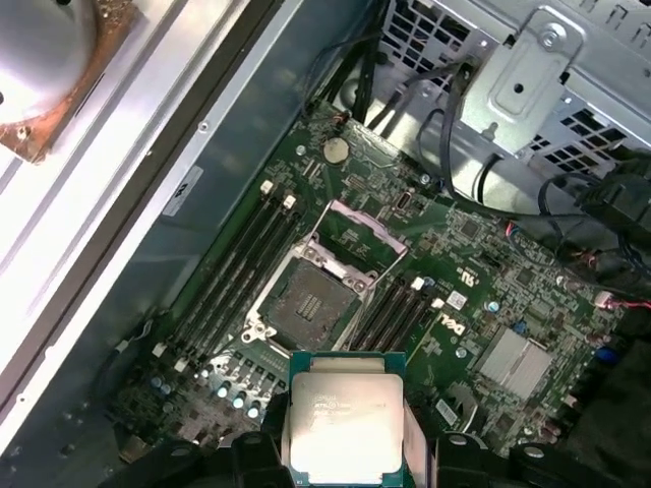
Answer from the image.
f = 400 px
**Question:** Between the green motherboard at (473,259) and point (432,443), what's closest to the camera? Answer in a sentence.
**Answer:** Of the two, the green motherboard at (473,259) and point (432,443), the one nearest the camera is point (432,443).

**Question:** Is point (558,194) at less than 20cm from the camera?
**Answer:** No

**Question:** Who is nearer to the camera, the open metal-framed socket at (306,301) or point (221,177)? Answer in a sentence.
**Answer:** When the open metal-framed socket at (306,301) and point (221,177) are compared by distance to the camera, the closer is point (221,177).

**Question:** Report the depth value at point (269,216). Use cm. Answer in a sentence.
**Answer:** In this image, the depth of point (269,216) is roughly 31.6cm.

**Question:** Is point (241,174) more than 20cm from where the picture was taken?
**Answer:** Yes

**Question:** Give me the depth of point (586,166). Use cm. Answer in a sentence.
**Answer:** Seen from the camera, point (586,166) lies at a depth of 30.2cm.

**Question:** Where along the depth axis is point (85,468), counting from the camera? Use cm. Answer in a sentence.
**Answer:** In this image, the depth of point (85,468) is roughly 23.3cm.

